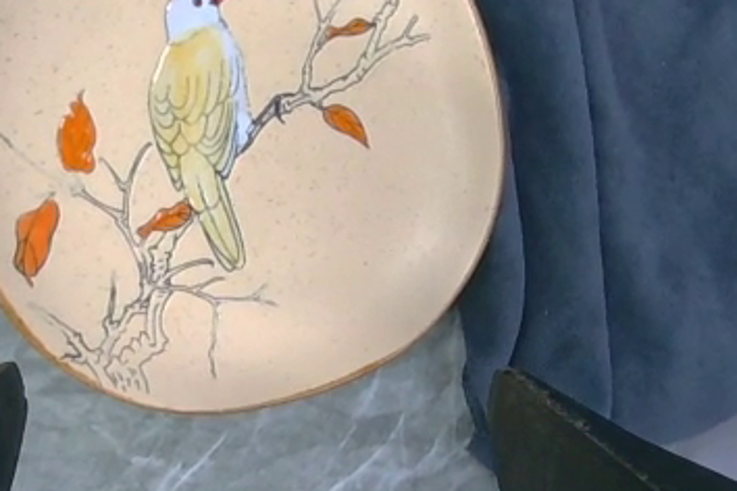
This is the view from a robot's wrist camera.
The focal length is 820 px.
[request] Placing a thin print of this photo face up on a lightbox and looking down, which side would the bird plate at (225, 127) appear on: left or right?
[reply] left
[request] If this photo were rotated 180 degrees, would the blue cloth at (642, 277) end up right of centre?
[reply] no
